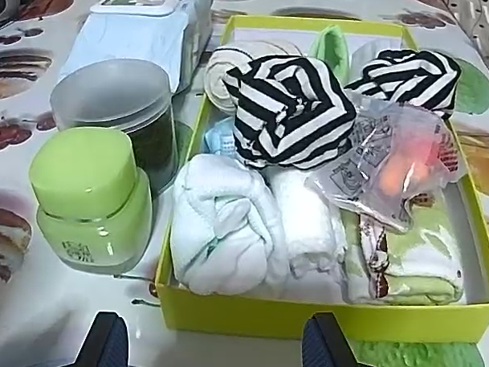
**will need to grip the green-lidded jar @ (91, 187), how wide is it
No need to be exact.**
approx. 6cm

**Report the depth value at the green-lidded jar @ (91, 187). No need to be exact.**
approx. 21cm

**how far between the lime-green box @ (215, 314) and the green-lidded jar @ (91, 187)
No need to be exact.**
approx. 8cm

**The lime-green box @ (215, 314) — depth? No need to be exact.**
approx. 21cm

